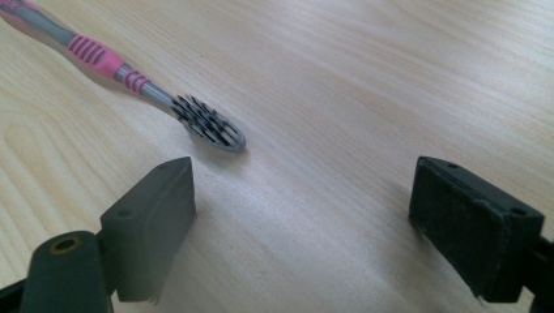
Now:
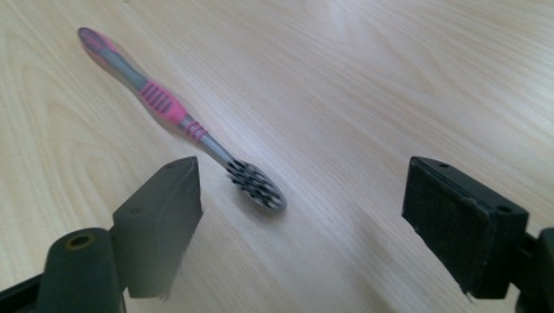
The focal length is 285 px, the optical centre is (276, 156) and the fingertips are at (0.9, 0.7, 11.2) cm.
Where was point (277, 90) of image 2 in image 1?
[226, 36]
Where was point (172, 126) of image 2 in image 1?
[108, 79]
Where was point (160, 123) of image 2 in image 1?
[94, 79]
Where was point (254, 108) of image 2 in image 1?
[203, 56]
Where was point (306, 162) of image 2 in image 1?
[264, 99]
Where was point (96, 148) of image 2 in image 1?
[16, 113]
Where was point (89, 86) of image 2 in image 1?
[6, 50]
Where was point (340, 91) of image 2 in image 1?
[295, 31]
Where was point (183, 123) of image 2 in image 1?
[120, 72]
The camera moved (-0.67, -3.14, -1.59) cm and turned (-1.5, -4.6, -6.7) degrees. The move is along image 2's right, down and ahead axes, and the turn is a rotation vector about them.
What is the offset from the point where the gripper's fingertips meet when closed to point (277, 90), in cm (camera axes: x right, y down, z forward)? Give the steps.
In image 1: (226, 36)
Lens distortion: small
Corrected for the turn = (226, 36) rotated by (1.5, 4.6, 6.7) degrees = (264, 25)
Disparity in y = 25 - 90 = -65 px
Pixels from centre = 25 - 156 = -131 px
Depth = (focal length × move down - pixels from centre × move ahead) / disparity = (285 × (-3.14) - (-131) × (-1.59)) / (-65) = (-894.9 - 208.29) / (-65) = -1103.19 / (-65) = 17.0 cm
Right of the camera = (x - centre x) × depth / focal length = (277 - 276) × 17.0 / 285 = 0.1 cm
Down from the camera = (y - centre y) × depth / focal length = (90 - 156) × 17.0 / 285 = -3.9 cm
Offset = (right, down, depth) - fingertips = (0.1, -3.9, 17.0) - (0.9, 0.7, 11.2) = (-0.8, -4.6, 5.8) cm
Between the fingers? no
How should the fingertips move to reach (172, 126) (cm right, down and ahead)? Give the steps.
In image 1: (108, 79)
Lens distortion: small
Corrected for the turn = (108, 79) rotated by (1.5, 4.6, 6.7) degrees = (146, 57)
Disparity in y = 57 - 126 = -69 px
Pixels from centre = 57 - 156 = -99 px
Depth = (focal length × move down - pixels from centre × move ahead) / disparity = (285 × (-3.14) - (-99) × (-1.59)) / (-69) = (-894.9 - 157.41) / (-69) = -1052.31 / (-69) = 15.3 cm
Right of the camera = (x - centre x) × depth / focal length = (172 - 276) × 15.3 / 285 = -5.6 cm
Down from the camera = (y - centre y) × depth / focal length = (126 - 156) × 15.3 / 285 = -1.6 cm
Offset = (right, down, depth) - fingertips = (-5.6, -1.6, 15.3) - (0.9, 0.7, 11.2) = (-6.5, -2.3, 4.1) cm
Between the fingers? no
